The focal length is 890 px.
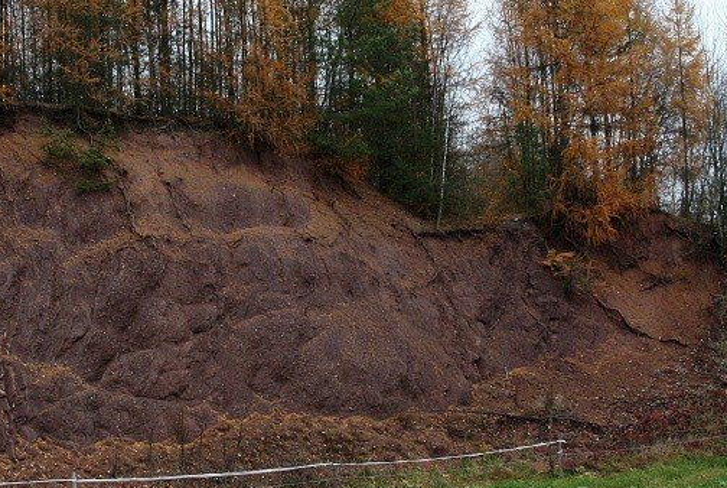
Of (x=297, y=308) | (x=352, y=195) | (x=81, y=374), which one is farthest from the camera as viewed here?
(x=352, y=195)

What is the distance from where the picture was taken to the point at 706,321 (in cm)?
2758

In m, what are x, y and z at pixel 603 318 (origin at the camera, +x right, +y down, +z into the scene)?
(6.60, 2.01, 26.26)

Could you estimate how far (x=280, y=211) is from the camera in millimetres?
22379

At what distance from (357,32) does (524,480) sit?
40.1 ft

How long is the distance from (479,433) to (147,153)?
10.2 metres

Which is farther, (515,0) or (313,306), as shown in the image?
(515,0)

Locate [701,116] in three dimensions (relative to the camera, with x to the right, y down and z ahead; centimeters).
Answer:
(1112, -431, 3112)

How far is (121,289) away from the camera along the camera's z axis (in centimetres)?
1901

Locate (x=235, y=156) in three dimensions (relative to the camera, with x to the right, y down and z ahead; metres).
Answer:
(-3.32, -2.27, 22.92)

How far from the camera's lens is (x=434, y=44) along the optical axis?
27706 millimetres

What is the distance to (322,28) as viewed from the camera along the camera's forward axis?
2398 centimetres

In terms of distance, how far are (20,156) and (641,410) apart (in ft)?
52.9

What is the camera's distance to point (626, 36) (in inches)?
1086

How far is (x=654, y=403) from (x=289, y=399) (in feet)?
31.4

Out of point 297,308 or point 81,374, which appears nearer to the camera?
point 81,374

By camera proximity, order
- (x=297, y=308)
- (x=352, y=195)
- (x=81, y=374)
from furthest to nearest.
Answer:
(x=352, y=195), (x=297, y=308), (x=81, y=374)

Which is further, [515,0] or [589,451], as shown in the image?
[515,0]

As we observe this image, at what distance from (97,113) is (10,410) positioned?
835 centimetres

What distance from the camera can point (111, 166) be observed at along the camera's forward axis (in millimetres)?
20613

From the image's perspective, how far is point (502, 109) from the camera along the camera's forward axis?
28319 millimetres

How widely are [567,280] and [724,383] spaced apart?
15.0 ft

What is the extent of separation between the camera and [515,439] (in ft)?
69.9
